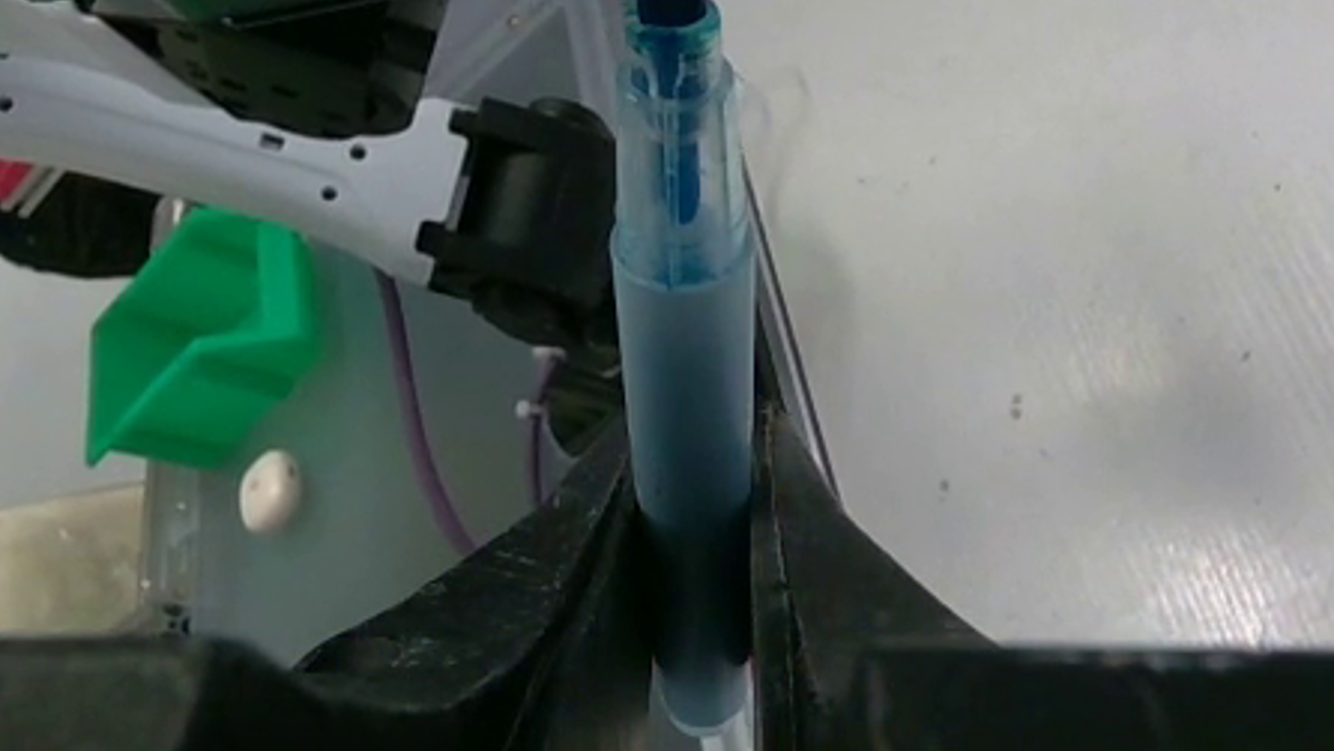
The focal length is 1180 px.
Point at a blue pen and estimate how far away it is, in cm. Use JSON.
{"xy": [680, 240], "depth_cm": 9.0}
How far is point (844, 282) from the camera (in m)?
0.512
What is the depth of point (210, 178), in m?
0.416
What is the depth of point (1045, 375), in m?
0.434
